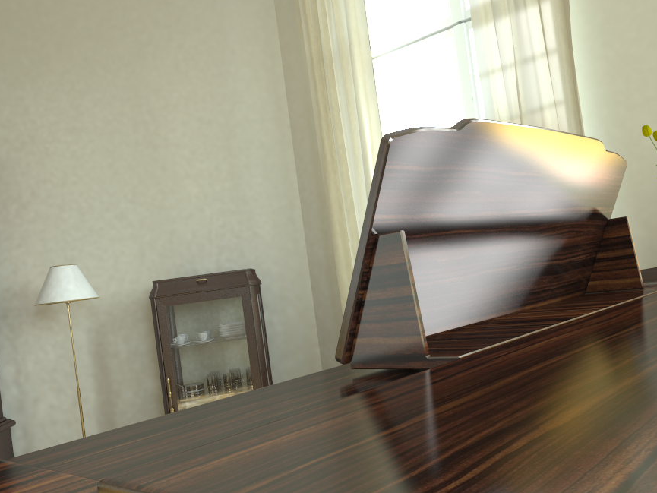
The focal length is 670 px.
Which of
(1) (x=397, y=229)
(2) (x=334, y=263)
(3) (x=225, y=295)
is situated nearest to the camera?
(1) (x=397, y=229)

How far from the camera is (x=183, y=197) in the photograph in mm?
4705

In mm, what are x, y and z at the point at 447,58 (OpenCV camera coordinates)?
(746, -1172, 4235)

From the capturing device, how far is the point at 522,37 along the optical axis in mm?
3357

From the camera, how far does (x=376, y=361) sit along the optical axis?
75 centimetres

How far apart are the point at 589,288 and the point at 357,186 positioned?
9.39 ft

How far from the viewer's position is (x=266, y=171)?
4736 mm

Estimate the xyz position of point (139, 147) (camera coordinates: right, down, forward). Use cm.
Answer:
(-131, -69, 471)

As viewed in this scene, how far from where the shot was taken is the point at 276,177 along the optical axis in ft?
15.5

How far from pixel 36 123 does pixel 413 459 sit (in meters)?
4.95

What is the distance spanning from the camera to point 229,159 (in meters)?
4.73

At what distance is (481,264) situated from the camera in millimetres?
939

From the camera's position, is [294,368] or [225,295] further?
[294,368]

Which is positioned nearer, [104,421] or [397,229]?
[397,229]

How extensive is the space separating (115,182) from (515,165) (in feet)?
13.7

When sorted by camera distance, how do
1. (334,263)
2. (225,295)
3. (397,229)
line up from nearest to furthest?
(397,229) < (225,295) < (334,263)

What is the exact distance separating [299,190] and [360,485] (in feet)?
14.8

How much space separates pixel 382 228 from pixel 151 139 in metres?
4.24

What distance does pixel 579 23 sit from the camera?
11.0 ft

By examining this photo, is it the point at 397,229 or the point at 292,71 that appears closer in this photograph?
the point at 397,229

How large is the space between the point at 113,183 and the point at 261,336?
5.11 ft

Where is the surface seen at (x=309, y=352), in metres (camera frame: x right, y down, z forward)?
(-0.13, 0.74, 4.69)

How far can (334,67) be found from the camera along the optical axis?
4.25 m
